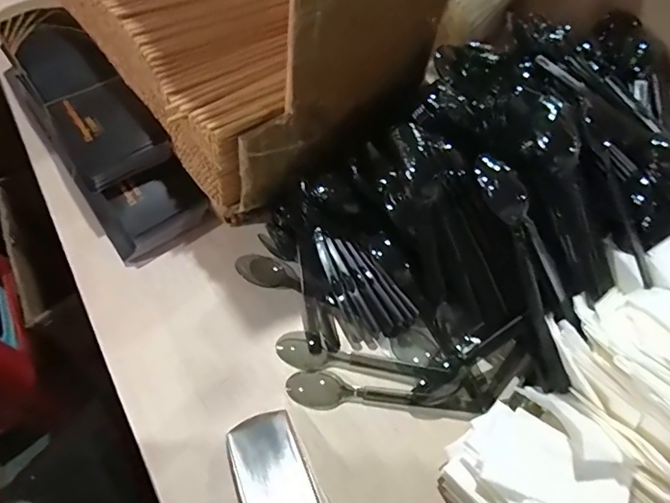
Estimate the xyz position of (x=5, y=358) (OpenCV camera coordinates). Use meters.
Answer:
(-0.522, 0.170, 0.771)

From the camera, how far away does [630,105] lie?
0.462 m

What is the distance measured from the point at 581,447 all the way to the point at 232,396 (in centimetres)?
27.6

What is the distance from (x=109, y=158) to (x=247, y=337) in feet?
0.724

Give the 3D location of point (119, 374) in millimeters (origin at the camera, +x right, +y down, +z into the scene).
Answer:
(-190, 108, 429)

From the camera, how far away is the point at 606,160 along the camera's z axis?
40.7 centimetres

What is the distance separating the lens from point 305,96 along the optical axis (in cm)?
40.2

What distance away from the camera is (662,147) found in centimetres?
42.9

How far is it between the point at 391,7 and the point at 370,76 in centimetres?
6.4

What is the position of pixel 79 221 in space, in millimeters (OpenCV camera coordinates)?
(-264, -31, 504)

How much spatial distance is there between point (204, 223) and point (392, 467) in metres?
0.293

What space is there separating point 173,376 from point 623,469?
36.0cm

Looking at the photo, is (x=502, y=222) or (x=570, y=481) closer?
(x=570, y=481)

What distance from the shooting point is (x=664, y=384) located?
0.343 metres

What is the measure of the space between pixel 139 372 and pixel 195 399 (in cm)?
5.8

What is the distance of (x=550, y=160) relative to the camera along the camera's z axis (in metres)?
0.410

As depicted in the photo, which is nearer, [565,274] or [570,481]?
[570,481]

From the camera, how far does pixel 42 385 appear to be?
0.824 m

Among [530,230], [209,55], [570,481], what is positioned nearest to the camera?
[570,481]

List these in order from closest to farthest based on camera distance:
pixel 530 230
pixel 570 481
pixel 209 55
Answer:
pixel 570 481, pixel 530 230, pixel 209 55

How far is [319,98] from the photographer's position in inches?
16.35

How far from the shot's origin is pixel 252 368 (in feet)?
1.428

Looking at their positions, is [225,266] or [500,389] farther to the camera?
[225,266]
